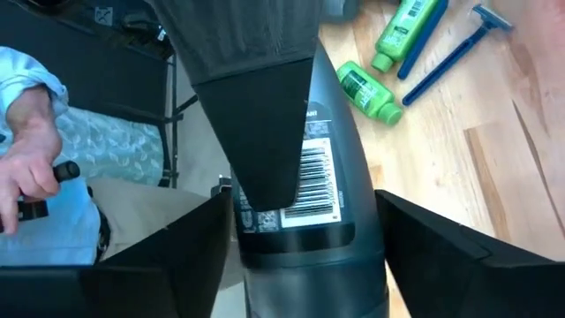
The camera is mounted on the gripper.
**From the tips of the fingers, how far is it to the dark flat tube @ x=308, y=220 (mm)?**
26 millimeters

